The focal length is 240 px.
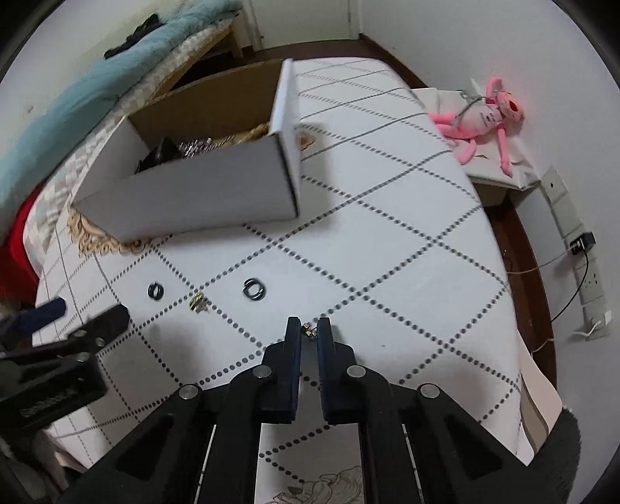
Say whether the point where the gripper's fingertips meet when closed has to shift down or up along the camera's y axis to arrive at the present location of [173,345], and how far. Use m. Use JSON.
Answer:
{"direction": "down", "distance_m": 0.019}

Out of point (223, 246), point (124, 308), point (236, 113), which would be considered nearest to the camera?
point (124, 308)

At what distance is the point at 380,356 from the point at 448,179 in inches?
5.70

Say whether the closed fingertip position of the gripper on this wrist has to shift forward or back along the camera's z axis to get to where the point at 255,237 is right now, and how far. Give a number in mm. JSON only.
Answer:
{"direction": "forward", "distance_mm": 31}

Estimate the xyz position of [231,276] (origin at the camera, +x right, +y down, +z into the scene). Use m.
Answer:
(-0.050, 0.008, 0.151)

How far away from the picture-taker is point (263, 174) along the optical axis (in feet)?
0.391

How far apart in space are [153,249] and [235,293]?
9.1 cm

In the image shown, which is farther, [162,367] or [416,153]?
[416,153]

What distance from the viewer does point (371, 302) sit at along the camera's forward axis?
5.28 inches

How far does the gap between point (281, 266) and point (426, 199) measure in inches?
4.52

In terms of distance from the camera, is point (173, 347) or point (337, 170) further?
point (337, 170)

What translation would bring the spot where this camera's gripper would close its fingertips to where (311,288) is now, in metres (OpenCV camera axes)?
(0.001, -0.022, 0.013)

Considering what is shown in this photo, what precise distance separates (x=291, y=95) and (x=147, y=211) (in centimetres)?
13.0

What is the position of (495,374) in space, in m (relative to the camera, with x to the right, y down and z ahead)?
(0.117, 0.070, 0.103)

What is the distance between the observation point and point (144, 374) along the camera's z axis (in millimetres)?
130

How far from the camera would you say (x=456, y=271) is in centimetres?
13.3

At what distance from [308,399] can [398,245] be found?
108mm

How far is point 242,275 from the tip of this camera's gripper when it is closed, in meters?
0.056

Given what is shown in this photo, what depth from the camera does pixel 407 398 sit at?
0.203 feet

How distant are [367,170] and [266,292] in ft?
0.390

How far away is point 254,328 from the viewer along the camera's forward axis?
136mm

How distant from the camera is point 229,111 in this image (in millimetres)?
185

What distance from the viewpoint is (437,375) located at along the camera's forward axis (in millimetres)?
112

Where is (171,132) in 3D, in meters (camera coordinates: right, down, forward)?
(-0.143, -0.138, 0.193)

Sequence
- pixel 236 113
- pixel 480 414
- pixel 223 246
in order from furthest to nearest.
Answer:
1. pixel 236 113
2. pixel 223 246
3. pixel 480 414

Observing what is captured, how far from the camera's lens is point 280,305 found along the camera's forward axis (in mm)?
140

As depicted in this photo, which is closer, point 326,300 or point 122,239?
point 326,300
